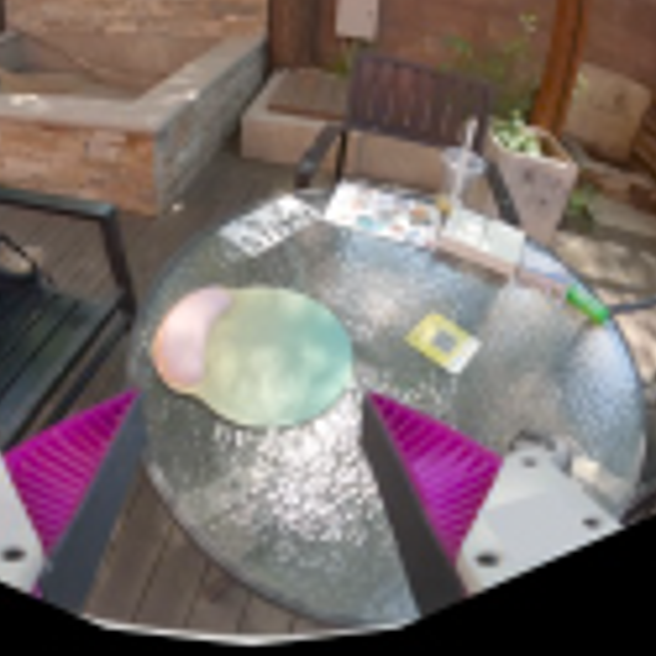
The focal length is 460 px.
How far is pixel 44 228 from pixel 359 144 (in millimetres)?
1637

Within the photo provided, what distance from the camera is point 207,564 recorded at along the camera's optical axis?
1.010 metres

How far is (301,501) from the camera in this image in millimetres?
450

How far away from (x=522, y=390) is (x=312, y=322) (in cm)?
30.9

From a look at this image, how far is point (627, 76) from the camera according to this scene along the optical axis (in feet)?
9.134

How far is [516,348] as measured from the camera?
25.38 inches

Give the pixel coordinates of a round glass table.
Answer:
[548,369]

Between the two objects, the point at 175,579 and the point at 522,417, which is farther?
the point at 175,579

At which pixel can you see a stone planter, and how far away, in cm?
(76, 118), 159.4 cm

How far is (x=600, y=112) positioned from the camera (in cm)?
290.4

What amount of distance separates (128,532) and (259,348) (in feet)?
2.592

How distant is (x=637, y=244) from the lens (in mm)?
2429

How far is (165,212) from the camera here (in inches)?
76.47

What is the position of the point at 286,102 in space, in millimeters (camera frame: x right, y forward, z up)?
(-215, 2386, 1275)

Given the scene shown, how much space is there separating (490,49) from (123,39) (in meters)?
2.974

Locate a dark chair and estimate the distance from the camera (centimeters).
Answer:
(18,364), 80.4 centimeters

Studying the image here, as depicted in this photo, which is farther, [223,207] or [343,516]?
[223,207]

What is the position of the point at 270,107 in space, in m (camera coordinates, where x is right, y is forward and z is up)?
(-0.302, 2.345, 1.224)

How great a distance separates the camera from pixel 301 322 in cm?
61.8

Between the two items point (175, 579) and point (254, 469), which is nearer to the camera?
point (254, 469)
